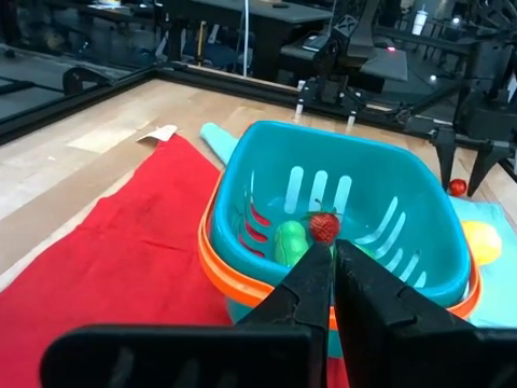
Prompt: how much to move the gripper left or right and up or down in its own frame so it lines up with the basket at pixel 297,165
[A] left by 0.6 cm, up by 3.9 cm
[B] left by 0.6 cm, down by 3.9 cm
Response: B

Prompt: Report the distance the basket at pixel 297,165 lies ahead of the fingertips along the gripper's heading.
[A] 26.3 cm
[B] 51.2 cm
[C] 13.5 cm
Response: A

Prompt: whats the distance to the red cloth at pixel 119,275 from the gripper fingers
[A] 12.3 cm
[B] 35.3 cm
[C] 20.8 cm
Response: C

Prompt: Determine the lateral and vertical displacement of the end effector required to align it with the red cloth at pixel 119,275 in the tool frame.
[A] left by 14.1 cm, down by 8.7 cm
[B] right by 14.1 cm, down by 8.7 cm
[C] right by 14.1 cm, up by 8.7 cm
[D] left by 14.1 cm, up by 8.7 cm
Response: A

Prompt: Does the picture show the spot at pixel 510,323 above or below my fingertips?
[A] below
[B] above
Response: A

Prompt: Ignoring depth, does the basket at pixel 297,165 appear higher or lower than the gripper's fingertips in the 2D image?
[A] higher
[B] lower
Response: A

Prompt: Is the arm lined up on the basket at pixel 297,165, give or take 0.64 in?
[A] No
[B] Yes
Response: A

